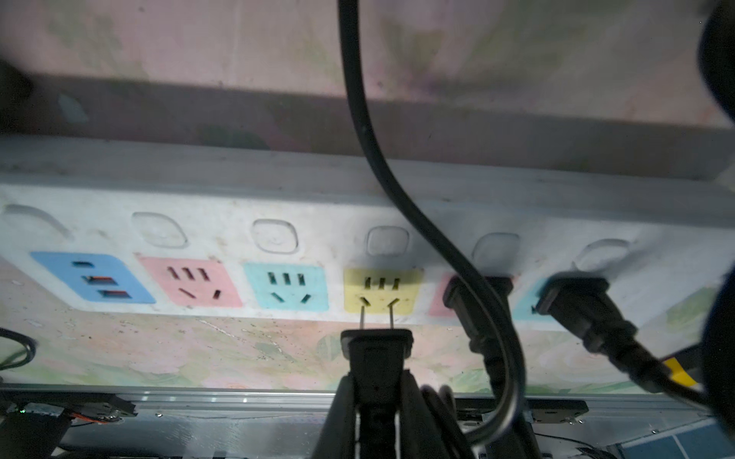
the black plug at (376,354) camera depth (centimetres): 8.6
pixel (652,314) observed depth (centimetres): 13.1
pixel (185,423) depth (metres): 0.423
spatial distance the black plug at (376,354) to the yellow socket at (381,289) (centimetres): 2.9
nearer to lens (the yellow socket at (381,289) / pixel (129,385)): yellow socket at (381,289)
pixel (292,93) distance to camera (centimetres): 9.2
